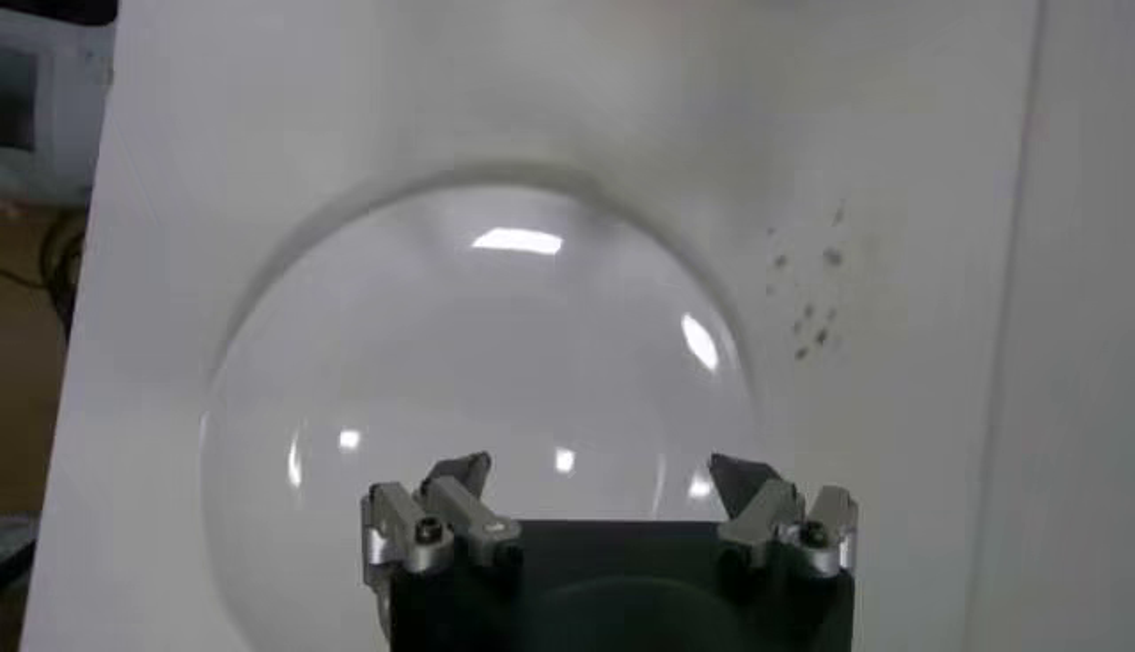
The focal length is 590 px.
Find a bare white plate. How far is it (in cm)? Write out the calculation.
Pixel: (477, 374)
Opposite edges: (204, 494), (712, 298)
Apparent span = √((712 - 204)² + (494 - 298)²) = 544 px
True span ≈ 30.6 cm
Depth = focal length · true span / apparent span = 590 · 30.6 / 544 = 33.2 cm
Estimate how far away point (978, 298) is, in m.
0.434
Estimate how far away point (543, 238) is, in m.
0.347
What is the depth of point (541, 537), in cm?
16.2
